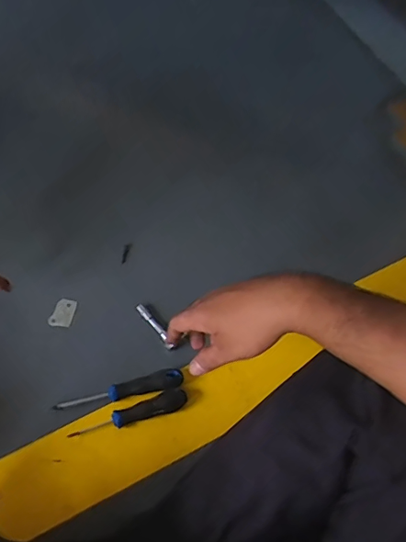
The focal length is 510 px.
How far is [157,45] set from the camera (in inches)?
44.88

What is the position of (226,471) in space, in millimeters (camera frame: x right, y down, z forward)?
(24, 202, 497)

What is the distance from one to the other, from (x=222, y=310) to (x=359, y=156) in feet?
2.169

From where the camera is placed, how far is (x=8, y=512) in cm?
54.9

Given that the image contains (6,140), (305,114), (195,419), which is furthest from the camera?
(305,114)

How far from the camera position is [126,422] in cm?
62.4

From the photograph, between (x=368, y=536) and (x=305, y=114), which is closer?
(x=368, y=536)

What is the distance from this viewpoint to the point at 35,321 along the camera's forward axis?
756 mm

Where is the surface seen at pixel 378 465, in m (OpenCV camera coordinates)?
(0.154, 0.171, 0.444)

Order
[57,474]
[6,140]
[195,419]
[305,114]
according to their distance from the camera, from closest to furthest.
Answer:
1. [57,474]
2. [195,419]
3. [6,140]
4. [305,114]

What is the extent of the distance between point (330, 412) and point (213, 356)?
0.390 feet

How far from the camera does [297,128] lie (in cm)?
107.2

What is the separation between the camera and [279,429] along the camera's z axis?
483 mm

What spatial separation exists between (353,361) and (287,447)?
0.103 m

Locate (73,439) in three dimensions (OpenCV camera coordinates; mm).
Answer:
(-160, 210, 606)

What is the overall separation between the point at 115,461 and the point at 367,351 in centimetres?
34.4

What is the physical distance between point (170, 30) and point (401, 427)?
3.156 ft

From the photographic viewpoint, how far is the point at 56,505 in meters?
0.566

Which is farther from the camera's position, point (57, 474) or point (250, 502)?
point (57, 474)

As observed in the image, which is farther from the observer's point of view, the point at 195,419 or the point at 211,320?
the point at 195,419

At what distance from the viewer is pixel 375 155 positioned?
39.43 inches

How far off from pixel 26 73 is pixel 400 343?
808 millimetres

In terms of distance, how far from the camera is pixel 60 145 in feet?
3.393
